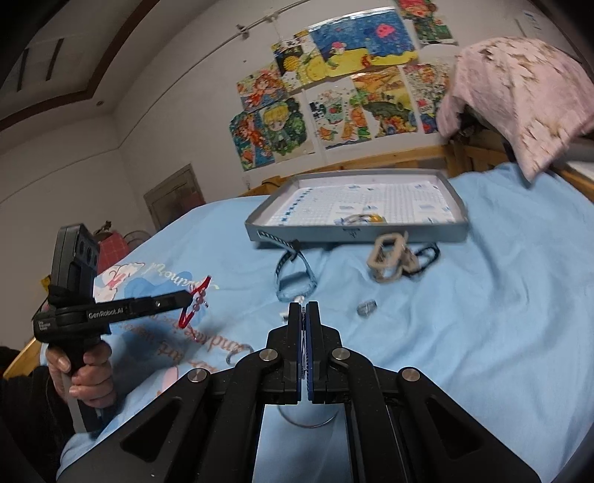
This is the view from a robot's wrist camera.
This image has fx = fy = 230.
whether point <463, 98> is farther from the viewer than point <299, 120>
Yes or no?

No

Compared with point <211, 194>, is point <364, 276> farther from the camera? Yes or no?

No

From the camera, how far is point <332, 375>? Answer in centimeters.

I'd say 7.2 centimetres.

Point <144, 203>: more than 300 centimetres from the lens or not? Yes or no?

No

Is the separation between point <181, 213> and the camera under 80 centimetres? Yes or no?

No

